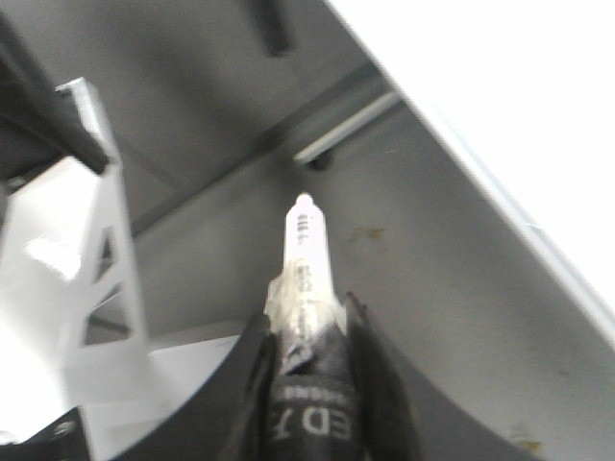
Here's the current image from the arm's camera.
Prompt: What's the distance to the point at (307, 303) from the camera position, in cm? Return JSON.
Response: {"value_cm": 11.4}

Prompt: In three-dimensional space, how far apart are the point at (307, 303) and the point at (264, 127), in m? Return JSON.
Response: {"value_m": 1.141}

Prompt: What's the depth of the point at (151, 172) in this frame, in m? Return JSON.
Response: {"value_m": 1.172}

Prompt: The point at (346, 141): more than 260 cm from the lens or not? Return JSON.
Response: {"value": false}

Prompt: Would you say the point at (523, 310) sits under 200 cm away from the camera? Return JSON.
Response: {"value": true}

